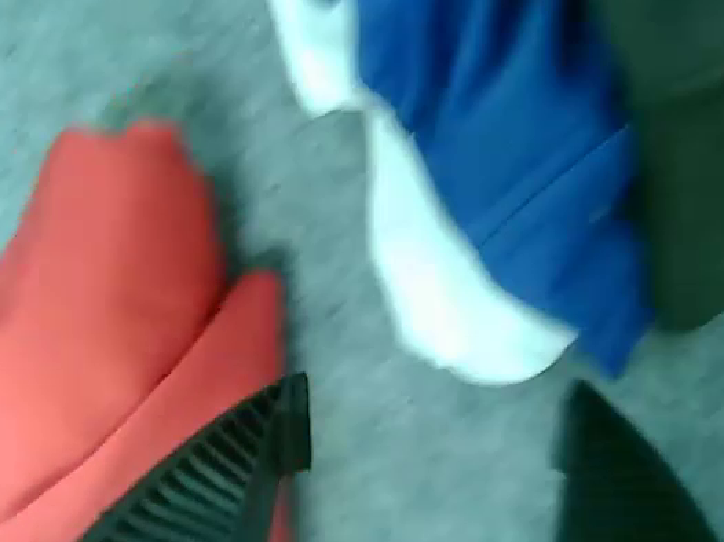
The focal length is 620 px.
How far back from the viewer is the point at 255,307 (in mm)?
224

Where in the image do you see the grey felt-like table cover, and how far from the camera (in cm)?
(72,39), 23.6 cm

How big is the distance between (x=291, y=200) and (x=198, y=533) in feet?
0.53

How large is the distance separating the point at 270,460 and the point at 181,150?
0.14 m

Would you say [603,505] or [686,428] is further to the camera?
[686,428]

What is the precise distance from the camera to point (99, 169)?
0.650ft

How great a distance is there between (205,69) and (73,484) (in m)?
0.15

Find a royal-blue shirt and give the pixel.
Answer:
(514,135)

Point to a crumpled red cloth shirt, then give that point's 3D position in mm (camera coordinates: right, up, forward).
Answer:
(86, 314), at (-89, -14, 197)

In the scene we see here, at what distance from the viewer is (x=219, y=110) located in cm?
23.4

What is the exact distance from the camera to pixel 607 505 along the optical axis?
0.299 feet

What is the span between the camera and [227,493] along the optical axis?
0.310ft

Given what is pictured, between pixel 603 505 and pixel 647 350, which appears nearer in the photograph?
pixel 603 505

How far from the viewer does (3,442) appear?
190 mm

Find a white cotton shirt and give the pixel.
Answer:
(437, 288)

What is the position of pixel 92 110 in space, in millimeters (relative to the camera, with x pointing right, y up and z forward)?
(-103, 61, 238)

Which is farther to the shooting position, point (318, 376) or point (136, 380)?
point (318, 376)

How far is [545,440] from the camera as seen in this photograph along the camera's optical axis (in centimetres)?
23.7

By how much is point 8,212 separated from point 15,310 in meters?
0.07

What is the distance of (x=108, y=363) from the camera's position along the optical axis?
0.654ft

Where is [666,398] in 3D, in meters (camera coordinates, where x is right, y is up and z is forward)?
(0.112, -0.047, 0.232)
